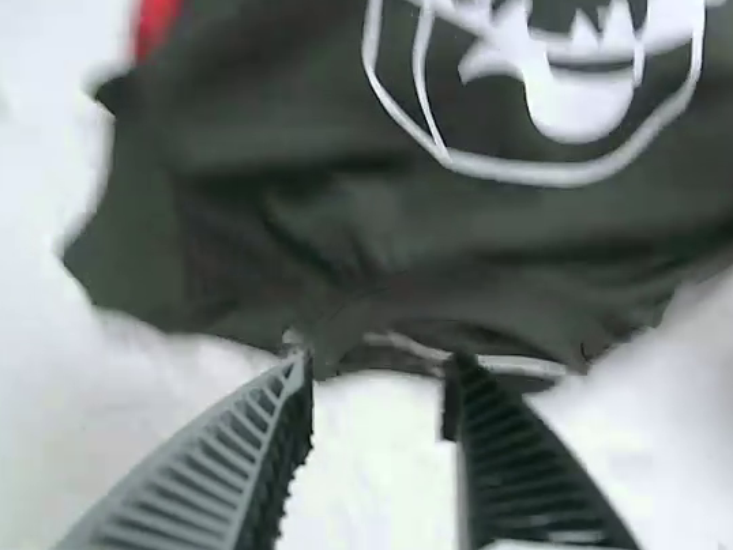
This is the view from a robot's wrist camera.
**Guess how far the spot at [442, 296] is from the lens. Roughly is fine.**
24 cm

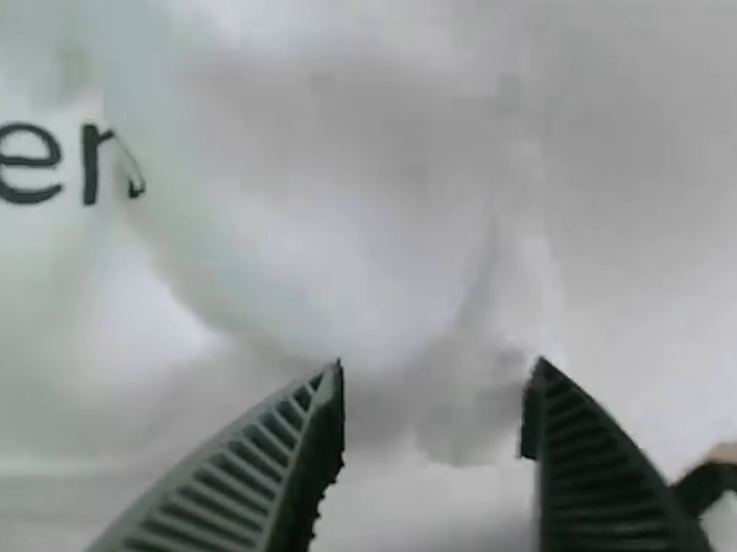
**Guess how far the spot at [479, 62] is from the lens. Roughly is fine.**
12 cm

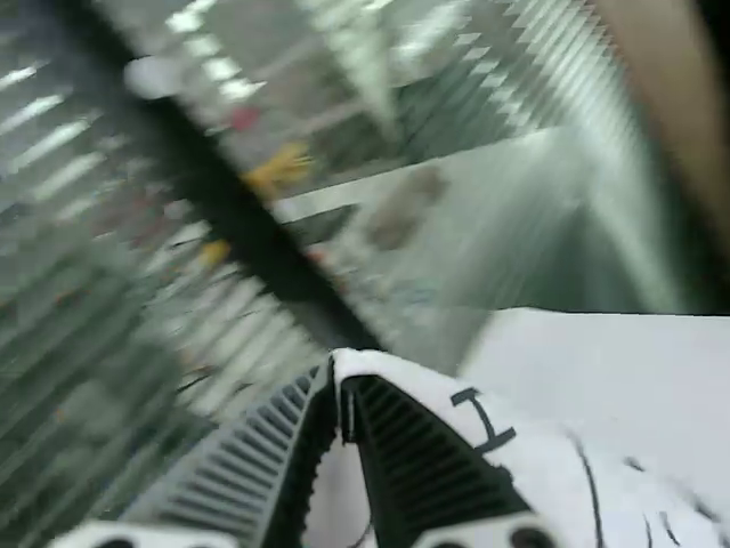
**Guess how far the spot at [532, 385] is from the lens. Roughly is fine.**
53 cm

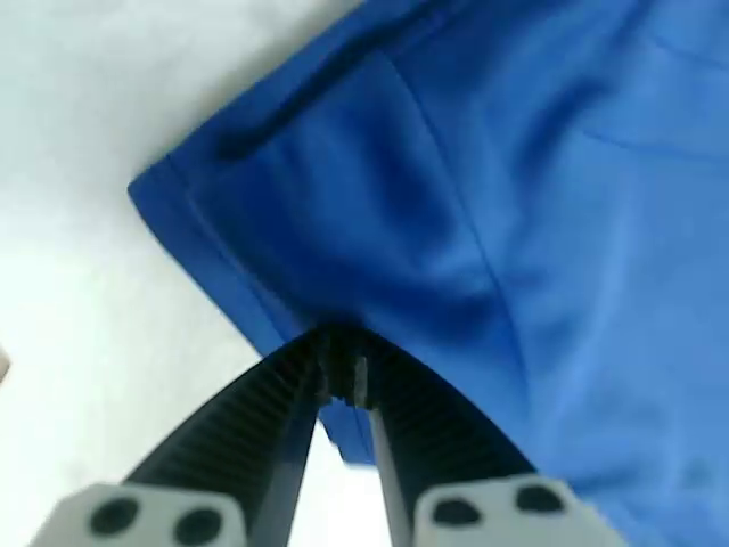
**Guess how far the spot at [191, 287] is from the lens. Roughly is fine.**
15 cm

